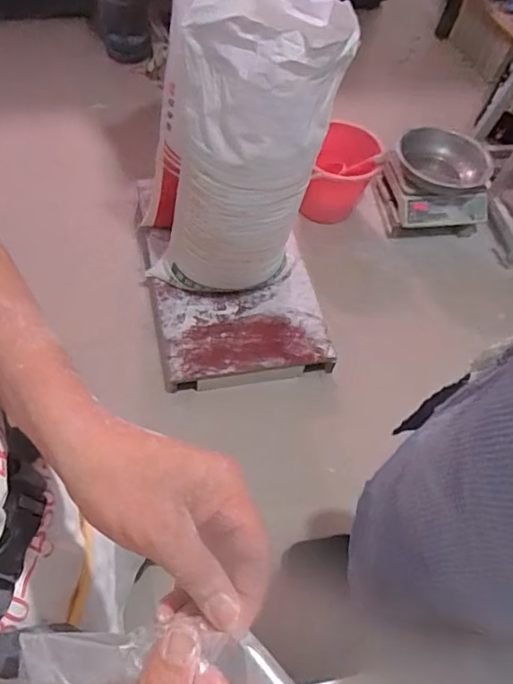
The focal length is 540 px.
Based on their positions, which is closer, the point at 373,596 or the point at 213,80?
the point at 373,596

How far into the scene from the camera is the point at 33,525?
0.360 metres

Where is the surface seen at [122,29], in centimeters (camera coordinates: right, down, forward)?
(-60.1, -136.4, 234.5)

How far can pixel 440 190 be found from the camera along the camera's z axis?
6.796 feet

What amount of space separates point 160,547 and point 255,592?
63 millimetres

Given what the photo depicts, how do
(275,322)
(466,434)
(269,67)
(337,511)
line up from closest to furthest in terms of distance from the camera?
1. (466,434)
2. (269,67)
3. (337,511)
4. (275,322)

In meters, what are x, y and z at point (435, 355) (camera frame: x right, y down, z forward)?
(0.565, 0.050, 1.800)

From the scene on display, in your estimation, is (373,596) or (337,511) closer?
(373,596)

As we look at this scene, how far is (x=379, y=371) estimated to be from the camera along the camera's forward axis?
5.897 ft

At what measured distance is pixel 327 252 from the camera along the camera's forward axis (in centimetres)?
215.4

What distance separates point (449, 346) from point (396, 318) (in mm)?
227

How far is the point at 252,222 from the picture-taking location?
56.87 inches

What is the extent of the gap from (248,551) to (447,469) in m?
0.357

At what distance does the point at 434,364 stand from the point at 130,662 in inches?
64.18

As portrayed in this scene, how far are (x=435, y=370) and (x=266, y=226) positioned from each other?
2.393ft

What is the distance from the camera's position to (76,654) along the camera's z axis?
280 mm

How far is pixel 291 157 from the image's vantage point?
1.342 meters

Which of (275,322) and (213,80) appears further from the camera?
(275,322)

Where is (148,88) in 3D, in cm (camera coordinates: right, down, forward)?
(-52.1, -118.4, 251.2)

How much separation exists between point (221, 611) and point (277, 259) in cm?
149.7

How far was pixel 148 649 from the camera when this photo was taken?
28.3 cm

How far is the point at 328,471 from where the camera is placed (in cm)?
168.2

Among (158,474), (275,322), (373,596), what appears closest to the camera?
(158,474)
